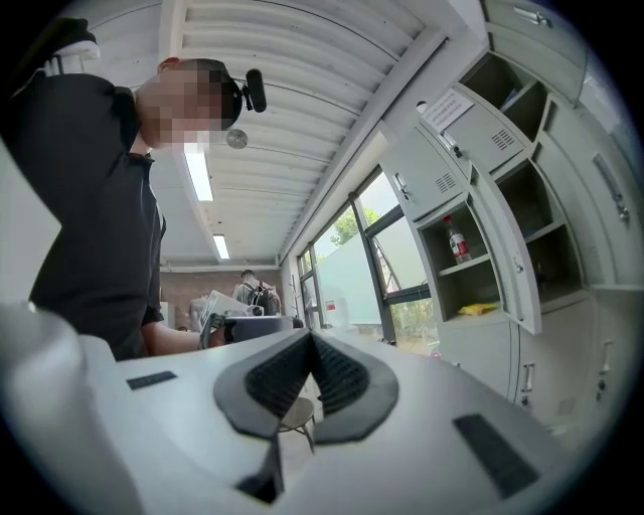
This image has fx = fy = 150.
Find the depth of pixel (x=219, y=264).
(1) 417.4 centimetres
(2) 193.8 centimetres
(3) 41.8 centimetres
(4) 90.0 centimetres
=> (1) 417.4 centimetres
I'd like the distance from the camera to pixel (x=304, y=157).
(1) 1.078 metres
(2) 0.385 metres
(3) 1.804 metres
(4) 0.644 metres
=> (3) 1.804 metres
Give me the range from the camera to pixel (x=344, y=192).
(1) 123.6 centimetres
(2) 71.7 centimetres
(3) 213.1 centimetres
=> (3) 213.1 centimetres
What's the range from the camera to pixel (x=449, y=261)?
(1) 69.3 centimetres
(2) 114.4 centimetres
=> (1) 69.3 centimetres
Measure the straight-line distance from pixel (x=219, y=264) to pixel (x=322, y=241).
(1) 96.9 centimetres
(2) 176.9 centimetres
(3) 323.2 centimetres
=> (3) 323.2 centimetres
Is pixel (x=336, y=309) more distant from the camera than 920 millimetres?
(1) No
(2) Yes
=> (2) Yes
